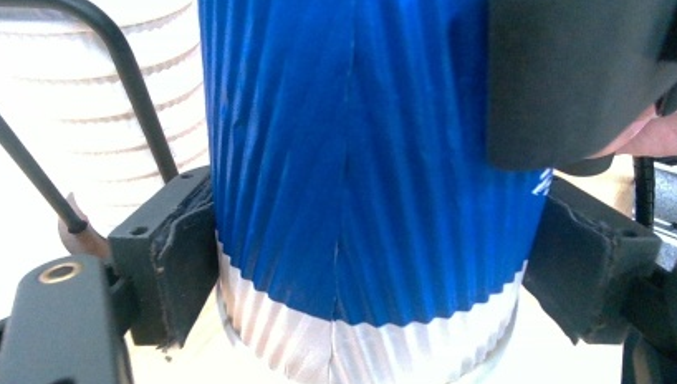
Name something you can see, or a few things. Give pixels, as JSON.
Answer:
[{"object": "paper cup", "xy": [364, 199]}]

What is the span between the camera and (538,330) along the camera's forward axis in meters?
0.167

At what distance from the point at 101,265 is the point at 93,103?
0.085 metres

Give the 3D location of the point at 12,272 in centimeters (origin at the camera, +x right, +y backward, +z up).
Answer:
(-16.2, -18.0, -4.0)

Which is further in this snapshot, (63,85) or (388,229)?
(63,85)

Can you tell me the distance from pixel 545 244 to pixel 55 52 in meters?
0.150

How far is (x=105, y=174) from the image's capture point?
146 millimetres

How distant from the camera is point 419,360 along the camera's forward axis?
6.1 cm

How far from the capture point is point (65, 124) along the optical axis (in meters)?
0.131

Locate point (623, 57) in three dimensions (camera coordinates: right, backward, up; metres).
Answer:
(0.031, -0.038, 0.015)

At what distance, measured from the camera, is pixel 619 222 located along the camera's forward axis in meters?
0.067

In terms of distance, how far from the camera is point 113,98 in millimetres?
126

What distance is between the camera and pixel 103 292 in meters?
0.060

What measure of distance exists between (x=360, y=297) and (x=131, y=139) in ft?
0.402

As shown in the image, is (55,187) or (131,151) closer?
(131,151)

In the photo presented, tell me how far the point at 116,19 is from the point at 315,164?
0.106 meters

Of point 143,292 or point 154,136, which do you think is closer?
point 143,292

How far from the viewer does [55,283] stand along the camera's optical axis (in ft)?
0.202
